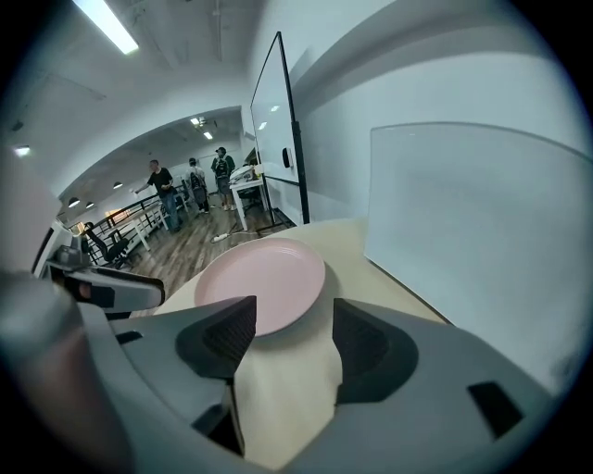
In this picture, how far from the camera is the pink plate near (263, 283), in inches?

10.8 inches.

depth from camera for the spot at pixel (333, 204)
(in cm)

103.1 centimetres.

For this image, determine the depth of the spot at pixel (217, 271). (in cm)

29.4 centimetres.

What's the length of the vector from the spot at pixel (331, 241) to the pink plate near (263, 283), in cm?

21.7 centimetres.

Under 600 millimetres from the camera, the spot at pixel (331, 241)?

Yes.

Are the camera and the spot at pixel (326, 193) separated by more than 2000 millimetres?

No.

